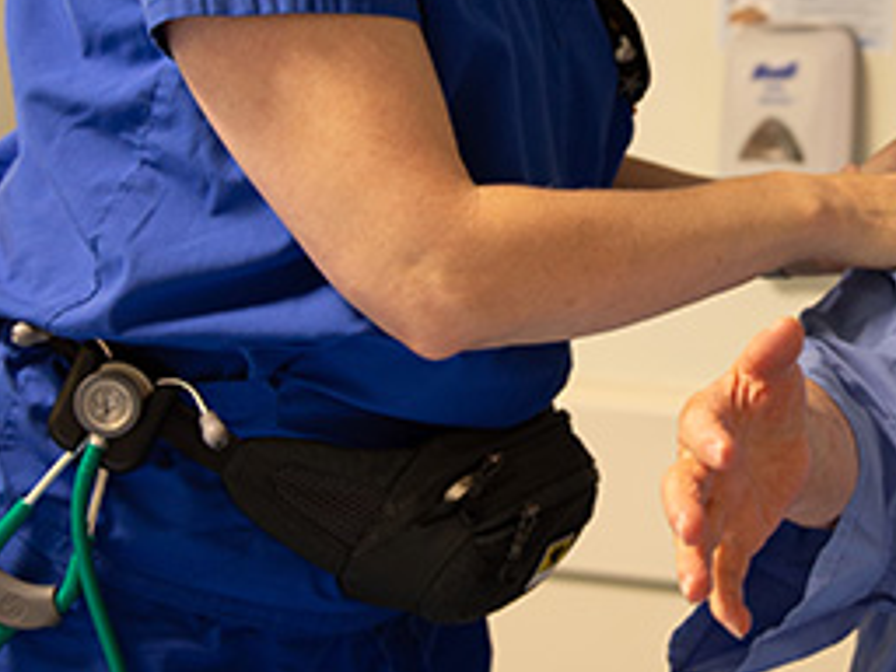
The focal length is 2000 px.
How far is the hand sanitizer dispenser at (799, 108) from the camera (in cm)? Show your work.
Opposite edges: (790, 28), (790, 169)
Actual span: about 18.8 cm
Span in the image = 169 - 28 = 141 px
Distance = focal length * actual span / span in the image = 2000 * 18.8 / 141 = 266.7 cm
